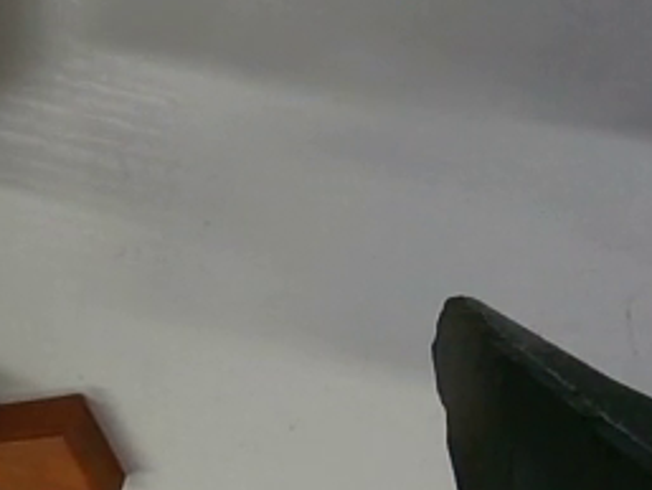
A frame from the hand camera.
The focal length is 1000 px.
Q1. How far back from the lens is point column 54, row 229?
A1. 213 millimeters.

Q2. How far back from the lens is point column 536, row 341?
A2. 128 millimeters.

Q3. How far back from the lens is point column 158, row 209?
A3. 207 millimeters.

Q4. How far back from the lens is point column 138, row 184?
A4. 204 millimeters.

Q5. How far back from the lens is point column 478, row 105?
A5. 187 millimeters.

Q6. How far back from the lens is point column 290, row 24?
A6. 181 millimeters.

